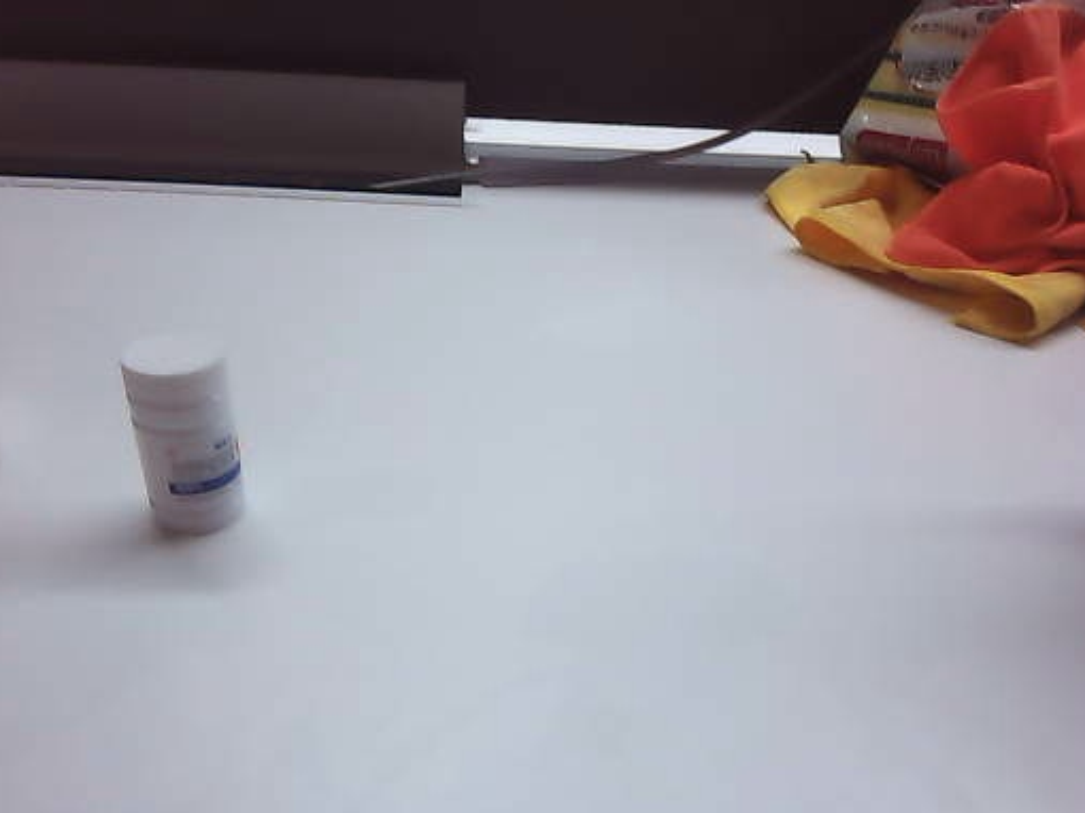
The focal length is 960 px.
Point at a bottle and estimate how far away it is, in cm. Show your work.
Location: (173, 373)
Opposite edges: (168, 335), (200, 532)
Apparent size = sqrt((200 - 168)^2 + (532 - 335)^2) = 200 px
True size ≈ 6.8 cm
Distance from the camera = focal length * true size / apparent size = 960 * 6.8 / 200 = 32.6 cm
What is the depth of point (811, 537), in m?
0.361
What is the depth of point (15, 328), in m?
0.468
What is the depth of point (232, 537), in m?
0.343
